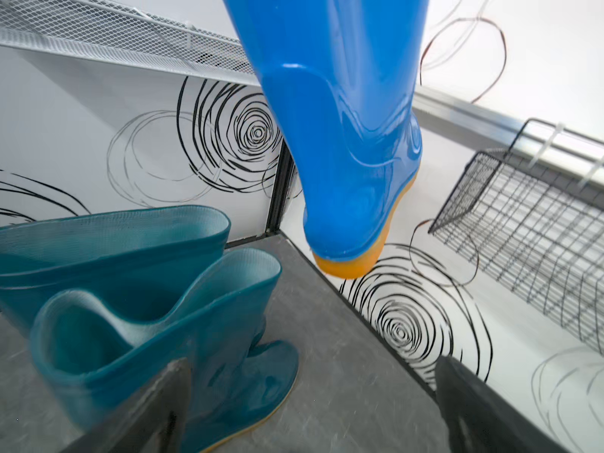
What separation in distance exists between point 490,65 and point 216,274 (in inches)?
17.15

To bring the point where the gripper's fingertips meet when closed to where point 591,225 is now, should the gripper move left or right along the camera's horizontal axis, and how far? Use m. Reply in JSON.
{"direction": "right", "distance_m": 0.344}

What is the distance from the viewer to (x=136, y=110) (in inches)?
16.85

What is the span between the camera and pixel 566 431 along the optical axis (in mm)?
349

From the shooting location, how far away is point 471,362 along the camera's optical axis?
43.5cm

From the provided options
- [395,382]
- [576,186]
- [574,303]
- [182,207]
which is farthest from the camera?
[395,382]

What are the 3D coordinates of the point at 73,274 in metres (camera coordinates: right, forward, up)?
(-0.152, 0.176, -0.030)

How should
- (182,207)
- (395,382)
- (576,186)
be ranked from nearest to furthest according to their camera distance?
(182,207)
(576,186)
(395,382)

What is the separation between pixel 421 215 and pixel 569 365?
0.282m

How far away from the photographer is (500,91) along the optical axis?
33.8cm

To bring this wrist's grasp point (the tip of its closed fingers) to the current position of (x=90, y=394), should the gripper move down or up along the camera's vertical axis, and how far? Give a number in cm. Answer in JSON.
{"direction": "down", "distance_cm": 3.0}

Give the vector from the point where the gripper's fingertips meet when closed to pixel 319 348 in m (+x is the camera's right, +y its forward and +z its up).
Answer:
(0.028, 0.378, -0.162)

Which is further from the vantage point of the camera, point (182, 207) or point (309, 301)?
point (309, 301)

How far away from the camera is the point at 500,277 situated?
38.4 centimetres

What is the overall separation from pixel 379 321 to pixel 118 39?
2.055 ft

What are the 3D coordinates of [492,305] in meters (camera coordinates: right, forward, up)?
(0.312, 0.399, -0.121)

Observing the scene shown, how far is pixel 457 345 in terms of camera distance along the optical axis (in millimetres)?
449

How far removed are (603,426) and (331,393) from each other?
36.8cm

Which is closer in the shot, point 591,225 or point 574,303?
point 591,225

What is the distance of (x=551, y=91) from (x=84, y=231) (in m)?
0.513

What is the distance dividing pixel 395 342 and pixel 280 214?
428 mm

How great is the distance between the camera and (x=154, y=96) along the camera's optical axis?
43.2 centimetres

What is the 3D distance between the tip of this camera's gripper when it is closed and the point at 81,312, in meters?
0.149

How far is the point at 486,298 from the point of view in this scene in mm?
403

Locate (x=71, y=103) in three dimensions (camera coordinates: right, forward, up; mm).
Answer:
(-329, 377, 164)

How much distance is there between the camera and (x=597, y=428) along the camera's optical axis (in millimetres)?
325

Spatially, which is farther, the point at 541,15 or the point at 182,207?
the point at 541,15
